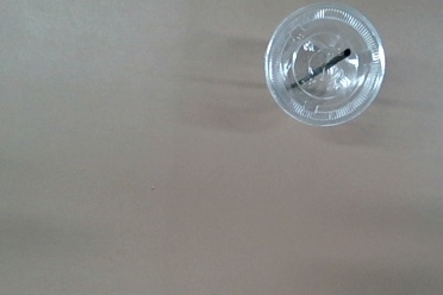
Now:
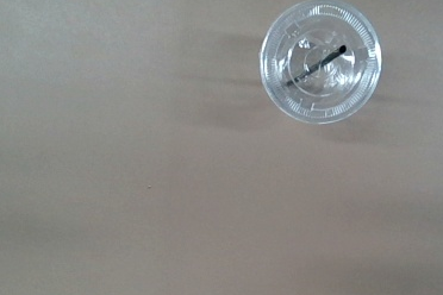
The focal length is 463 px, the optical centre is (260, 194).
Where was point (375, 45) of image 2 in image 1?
[379, 49]
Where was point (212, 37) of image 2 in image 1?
[216, 40]
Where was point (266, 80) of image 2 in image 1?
[270, 82]
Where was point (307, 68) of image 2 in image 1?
[312, 71]
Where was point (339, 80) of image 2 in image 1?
[343, 83]
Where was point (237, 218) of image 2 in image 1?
[240, 219]
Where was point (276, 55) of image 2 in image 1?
[281, 58]
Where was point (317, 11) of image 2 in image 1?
[321, 14]
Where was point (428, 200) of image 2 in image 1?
[429, 203]
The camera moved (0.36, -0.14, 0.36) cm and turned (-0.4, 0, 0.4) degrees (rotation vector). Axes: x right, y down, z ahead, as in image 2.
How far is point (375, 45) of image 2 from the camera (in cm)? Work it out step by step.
Same point in image 1: (379, 49)
Lens distortion: small
With the camera's turn undone = (379, 49) rotated by (0.4, 0, -0.4) degrees = (378, 45)
Parallax in x = 378 - 375 = 3 px, too small to triangulate
Depth by eye ≈ 36.8 cm
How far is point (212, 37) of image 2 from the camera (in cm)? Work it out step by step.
Same point in image 1: (216, 40)
Lens distortion: small
With the camera's turn undone = (216, 40) rotated by (0.4, 0, -0.4) degrees = (215, 37)
Parallax in x = 215 - 212 = 3 px, too small to triangulate
Depth by eye ≈ 50.0 cm
